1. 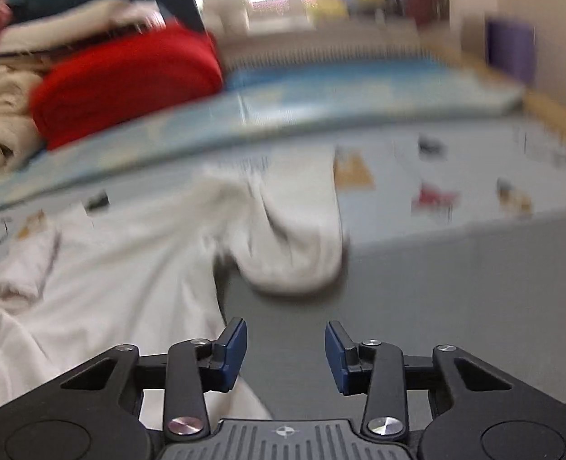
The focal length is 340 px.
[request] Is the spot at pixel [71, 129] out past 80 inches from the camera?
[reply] No
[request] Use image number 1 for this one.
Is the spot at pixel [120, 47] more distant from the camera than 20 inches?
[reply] Yes
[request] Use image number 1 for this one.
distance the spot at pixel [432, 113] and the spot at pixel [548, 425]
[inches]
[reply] 29.7 inches
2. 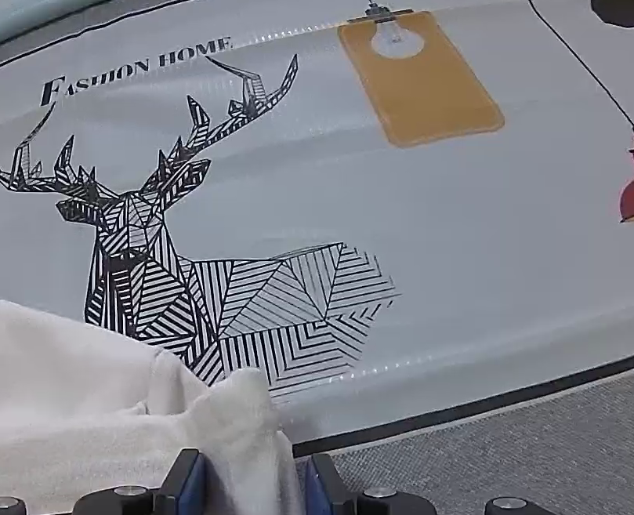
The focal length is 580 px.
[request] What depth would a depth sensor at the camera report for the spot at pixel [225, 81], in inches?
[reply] 12.1 inches
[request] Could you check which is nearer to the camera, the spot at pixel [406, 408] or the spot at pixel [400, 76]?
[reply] The spot at pixel [406, 408]
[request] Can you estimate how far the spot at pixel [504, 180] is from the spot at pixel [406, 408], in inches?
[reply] 4.4 inches
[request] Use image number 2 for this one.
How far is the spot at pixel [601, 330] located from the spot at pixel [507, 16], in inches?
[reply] 8.3 inches
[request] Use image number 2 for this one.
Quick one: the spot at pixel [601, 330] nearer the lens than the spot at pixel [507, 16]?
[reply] Yes
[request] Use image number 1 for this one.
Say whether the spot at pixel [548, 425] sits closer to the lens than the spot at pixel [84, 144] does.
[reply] Yes
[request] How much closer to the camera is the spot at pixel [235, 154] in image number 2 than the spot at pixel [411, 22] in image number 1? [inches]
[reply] 33.8 inches
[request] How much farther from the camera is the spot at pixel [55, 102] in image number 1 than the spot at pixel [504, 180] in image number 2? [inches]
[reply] 19.9 inches
